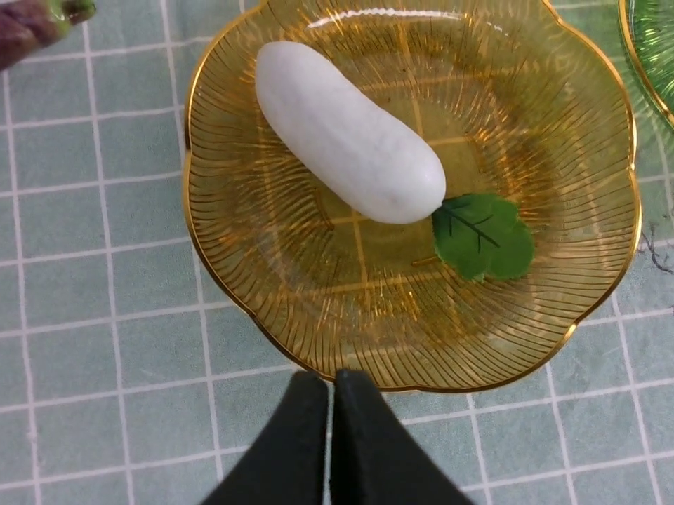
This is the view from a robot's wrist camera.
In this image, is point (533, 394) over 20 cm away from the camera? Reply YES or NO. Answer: YES
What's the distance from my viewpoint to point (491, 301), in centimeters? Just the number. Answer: 36.7
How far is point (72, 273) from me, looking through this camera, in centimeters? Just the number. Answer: 35.2
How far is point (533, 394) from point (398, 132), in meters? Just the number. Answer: 0.167
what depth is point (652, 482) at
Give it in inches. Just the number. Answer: 14.2
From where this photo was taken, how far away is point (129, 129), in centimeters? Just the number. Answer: 37.1
